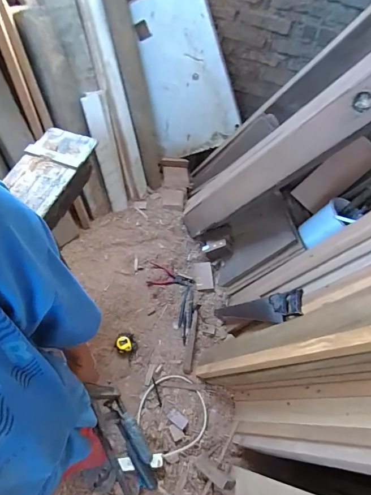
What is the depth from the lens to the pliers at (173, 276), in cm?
152.8
